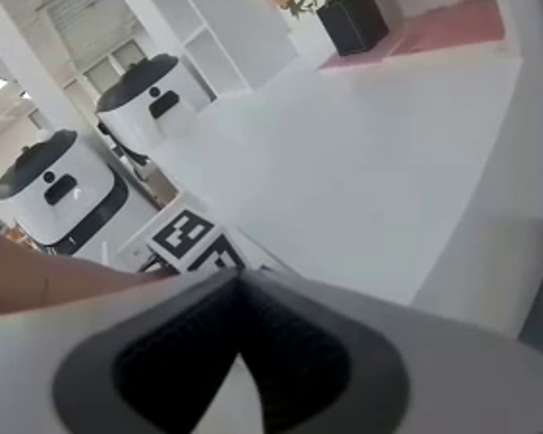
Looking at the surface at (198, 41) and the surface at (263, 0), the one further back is the surface at (198, 41).
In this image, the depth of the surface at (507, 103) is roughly 0.250 m.
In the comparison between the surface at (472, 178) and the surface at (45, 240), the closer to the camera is the surface at (472, 178).
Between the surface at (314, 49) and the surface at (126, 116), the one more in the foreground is the surface at (314, 49).
